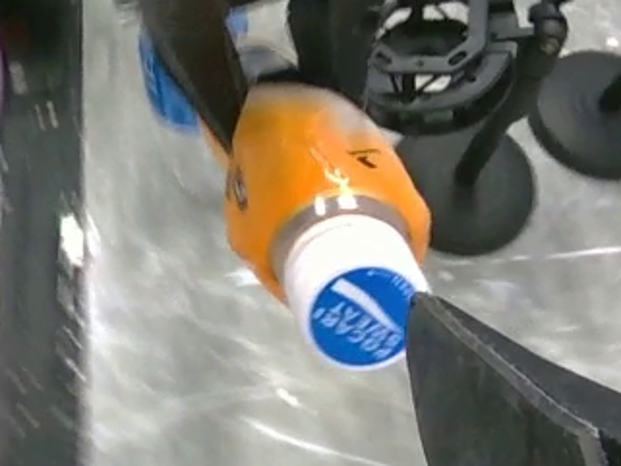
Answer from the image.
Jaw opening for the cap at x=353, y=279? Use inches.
1.1in.
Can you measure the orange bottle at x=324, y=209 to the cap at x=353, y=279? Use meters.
0.026m.
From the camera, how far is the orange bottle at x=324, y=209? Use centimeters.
17.7cm.
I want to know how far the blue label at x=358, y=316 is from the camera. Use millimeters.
158mm.
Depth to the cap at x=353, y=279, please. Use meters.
0.156m.
